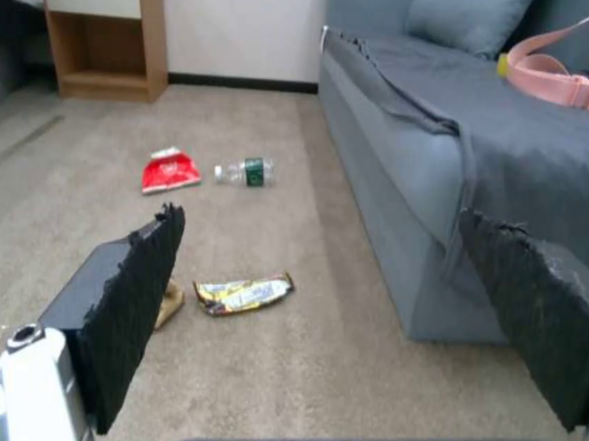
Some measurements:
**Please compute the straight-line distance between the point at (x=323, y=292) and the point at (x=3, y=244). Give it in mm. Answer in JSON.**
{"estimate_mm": 709}

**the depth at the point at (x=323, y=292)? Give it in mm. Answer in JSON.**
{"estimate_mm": 729}

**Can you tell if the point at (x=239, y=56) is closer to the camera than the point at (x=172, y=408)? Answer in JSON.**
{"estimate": false}

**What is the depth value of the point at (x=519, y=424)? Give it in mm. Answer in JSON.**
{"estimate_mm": 538}

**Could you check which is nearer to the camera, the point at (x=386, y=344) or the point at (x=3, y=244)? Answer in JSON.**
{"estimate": "point at (x=386, y=344)"}

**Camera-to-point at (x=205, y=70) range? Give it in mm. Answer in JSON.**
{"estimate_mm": 1842}

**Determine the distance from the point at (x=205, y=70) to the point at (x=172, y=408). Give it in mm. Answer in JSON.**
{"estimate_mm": 1596}

